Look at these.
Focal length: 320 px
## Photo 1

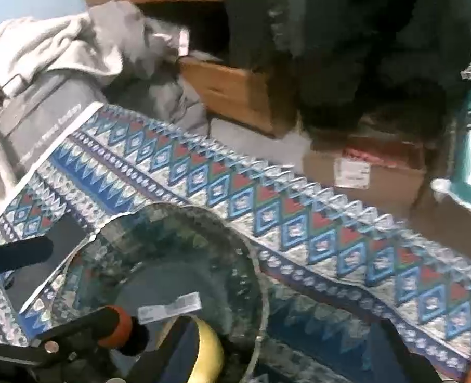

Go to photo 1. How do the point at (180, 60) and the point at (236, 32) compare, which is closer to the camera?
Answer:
point at (236, 32)
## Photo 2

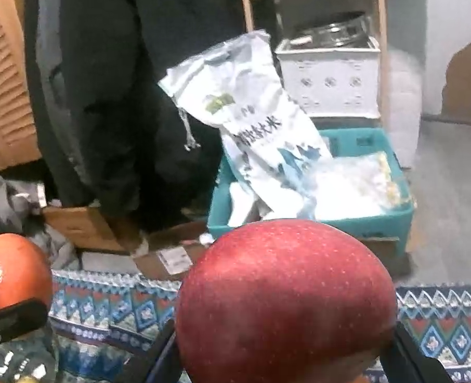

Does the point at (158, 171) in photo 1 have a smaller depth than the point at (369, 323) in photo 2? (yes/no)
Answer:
No
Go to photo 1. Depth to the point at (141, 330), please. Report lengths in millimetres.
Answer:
316
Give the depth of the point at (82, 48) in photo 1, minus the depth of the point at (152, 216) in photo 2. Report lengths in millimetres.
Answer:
-433
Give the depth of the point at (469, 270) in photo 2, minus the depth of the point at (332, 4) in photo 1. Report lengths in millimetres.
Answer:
316
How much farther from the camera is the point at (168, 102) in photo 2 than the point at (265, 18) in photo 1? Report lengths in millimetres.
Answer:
111
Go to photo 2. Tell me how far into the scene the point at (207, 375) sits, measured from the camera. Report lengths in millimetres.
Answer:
82
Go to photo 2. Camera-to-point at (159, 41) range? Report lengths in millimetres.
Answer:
549
